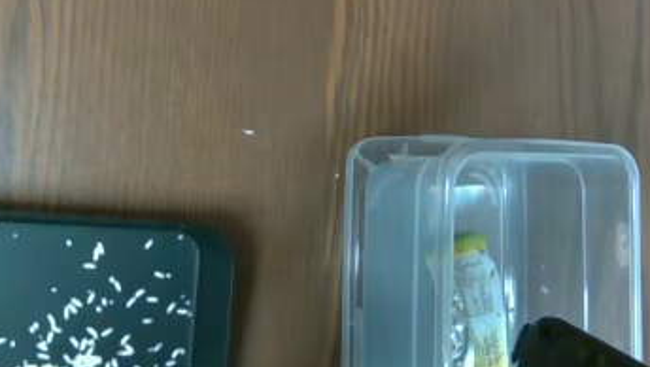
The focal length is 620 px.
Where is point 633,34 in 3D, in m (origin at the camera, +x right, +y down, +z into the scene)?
(0.246, -0.120, 0.518)

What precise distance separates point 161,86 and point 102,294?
4.96 inches

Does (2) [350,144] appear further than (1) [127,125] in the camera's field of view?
Yes

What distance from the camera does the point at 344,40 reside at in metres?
0.41

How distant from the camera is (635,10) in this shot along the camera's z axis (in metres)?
0.52

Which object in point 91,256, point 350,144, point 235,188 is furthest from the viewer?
point 350,144

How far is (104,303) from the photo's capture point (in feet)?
1.14

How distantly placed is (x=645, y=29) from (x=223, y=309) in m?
0.41

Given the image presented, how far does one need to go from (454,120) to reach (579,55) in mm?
127

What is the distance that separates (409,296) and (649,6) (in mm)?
335

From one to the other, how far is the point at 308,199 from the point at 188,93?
0.10 meters

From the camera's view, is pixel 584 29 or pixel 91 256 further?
pixel 584 29

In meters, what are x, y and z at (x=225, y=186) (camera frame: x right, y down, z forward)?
(-0.062, 0.002, 0.376)

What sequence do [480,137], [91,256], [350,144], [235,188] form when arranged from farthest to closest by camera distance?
1. [480,137]
2. [350,144]
3. [235,188]
4. [91,256]

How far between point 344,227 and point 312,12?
0.14 meters

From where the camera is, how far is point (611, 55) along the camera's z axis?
50.9cm

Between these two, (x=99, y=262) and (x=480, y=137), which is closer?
(x=99, y=262)

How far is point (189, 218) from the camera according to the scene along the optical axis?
0.37 meters

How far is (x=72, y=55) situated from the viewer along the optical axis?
334 millimetres

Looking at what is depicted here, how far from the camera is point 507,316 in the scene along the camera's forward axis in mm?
433

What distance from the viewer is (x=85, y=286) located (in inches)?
13.46

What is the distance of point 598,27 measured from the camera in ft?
1.65

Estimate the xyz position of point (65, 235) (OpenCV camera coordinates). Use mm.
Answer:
(-147, 30, 335)
